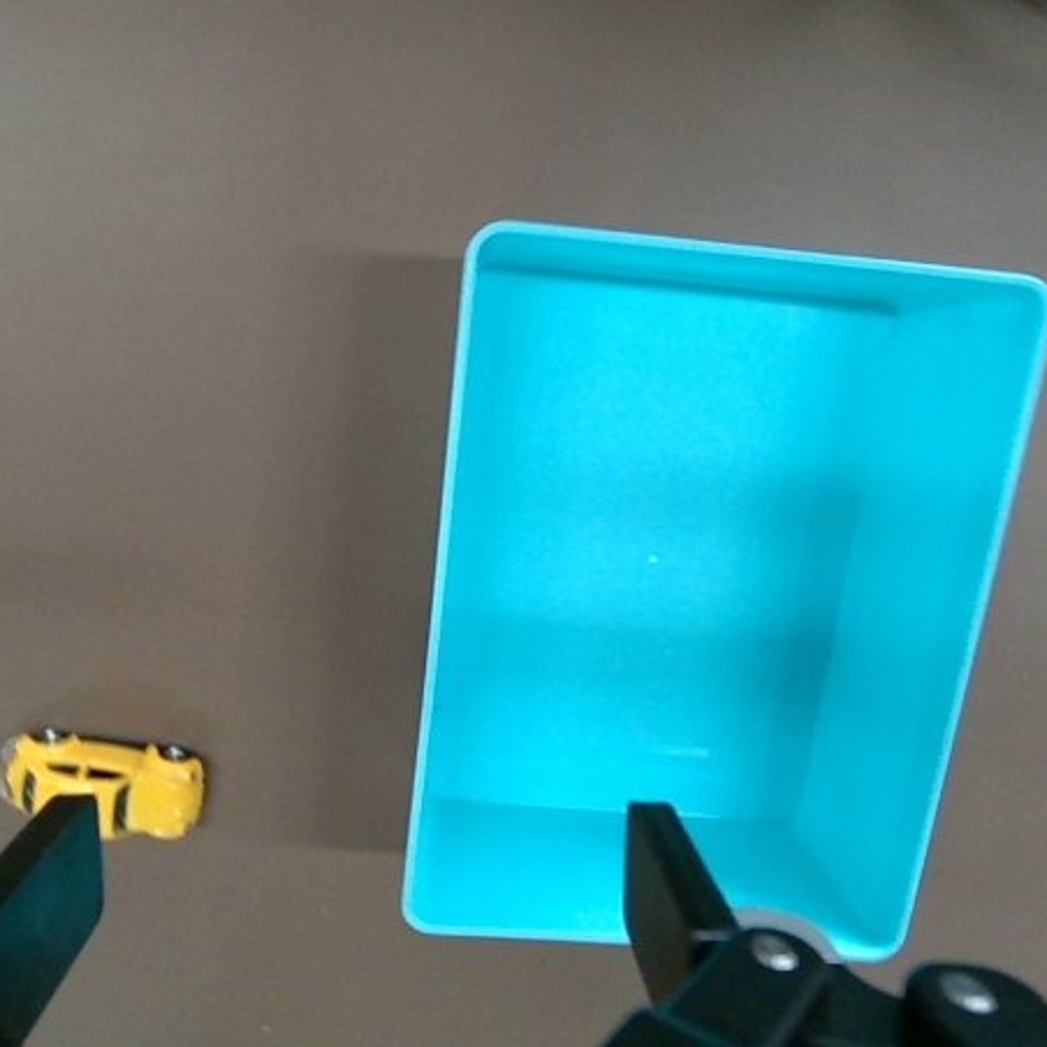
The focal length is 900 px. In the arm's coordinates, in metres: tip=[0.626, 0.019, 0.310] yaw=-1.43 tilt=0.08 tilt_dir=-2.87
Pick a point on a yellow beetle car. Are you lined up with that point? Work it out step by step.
Yellow beetle car: pixel (142, 786)
Going straight down, the gripper lands at: (396, 493)
Offset right in the picture ≈ -0.140 m
Offset up in the picture ≈ -0.155 m
Picture right, in the arm's axes = (cos(yaw), sin(yaw)) = (cos(-1.43), sin(-1.43)) = (0.140, -0.990)
Picture up, in the arm's axes = (-sin(yaw), cos(yaw)) = (0.990, 0.140)
Move = offset right × picture right + offset up × picture up = -0.140 × (0.140, -0.990) + (-0.155) × (0.990, 0.140) = (-0.173, 0.117) m
Goal = tip + move = (0.626, 0.019) + (-0.173, 0.117) = (0.453, 0.136) m
Distance to move = √((-0.173)² + 0.117²) = 0.209 m
Lined up (within 0.02 m)? 0.209 ≥ 0.02, so no
